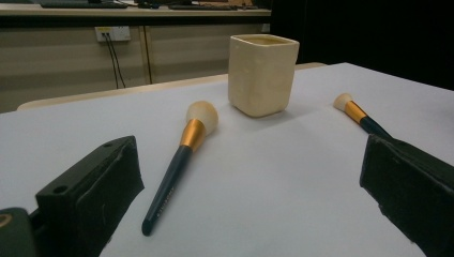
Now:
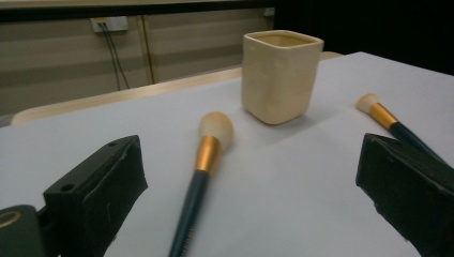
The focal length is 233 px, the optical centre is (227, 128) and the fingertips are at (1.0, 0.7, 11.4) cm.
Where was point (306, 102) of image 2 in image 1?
[286, 98]
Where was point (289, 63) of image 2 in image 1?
[268, 60]
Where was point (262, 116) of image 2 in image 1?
[245, 108]
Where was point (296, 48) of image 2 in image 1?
[273, 46]
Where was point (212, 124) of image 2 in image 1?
[198, 110]
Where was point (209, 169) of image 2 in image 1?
[192, 146]
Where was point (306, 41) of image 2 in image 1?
[285, 42]
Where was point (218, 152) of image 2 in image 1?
[202, 134]
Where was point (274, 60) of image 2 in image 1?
[255, 57]
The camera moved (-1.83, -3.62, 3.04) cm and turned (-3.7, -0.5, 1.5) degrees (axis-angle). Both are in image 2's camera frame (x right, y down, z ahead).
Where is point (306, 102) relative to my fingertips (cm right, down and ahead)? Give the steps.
Same point in image 1: (286, 98)
Lens distortion: small
With the camera's turn undone = (286, 98) rotated by (3.7, 0.5, -1.5) degrees = (288, 81)
Shift in y = 81 − 102 = -21 px
Pixels from centre = 81 − 128 = -47 px
Depth = (focal length × move down − pixels from centre × move ahead) ÷ shift = (233 × (-3.62) − (-47) × 3.04) ÷ (-21) = (-843.46 − (-142.88)) ÷ (-21) = -700.58 ÷ (-21) = 33.4 cm
Right of the camera = (x − centre x) × depth ÷ focal length = (306 − 227) × 33.4 ÷ 233 = 11.3 cm
Down from the camera = (y − centre y) × depth ÷ focal length = (102 − 128) × 33.4 ÷ 233 = -3.7 cm
From the fingertips = (right, down, depth) − fingertips = (11.3, -3.7, 33.4) − (1.0, 0.7, 11.4) = (10.3, -4.4, 22.0) cm
If I closed now, would that point be between the fingertips? no
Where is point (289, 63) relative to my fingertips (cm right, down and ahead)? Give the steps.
Same point in image 1: (268, 60)
Lens distortion: small
With the camera's turn undone = (268, 60) rotated by (3.7, 0.5, -1.5) degrees = (269, 42)
Shift in y = 42 − 63 = -21 px
Pixels from centre = 42 − 128 = -86 px
Depth = (focal length × move down − pixels from centre × move ahead) ÷ shift = (233 × (-3.62) − (-86) × 3.04) ÷ (-21) = (-843.46 − (-261.44)) ÷ (-21) = -582.02 ÷ (-21) = 27.7 cm
Right of the camera = (x − centre x) × depth ÷ focal length = (289 − 227) × 27.7 ÷ 233 = 7.4 cm
Down from the camera = (y − centre y) × depth ÷ focal length = (63 − 128) × 27.7 ÷ 233 = -7.7 cm
From the fingertips = (right, down, depth) − fingertips = (7.4, -7.7, 27.7) − (1.0, 0.7, 11.4) = (6.4, -8.4, 16.3) cm
If I closed now, would that point be between the fingertips? no
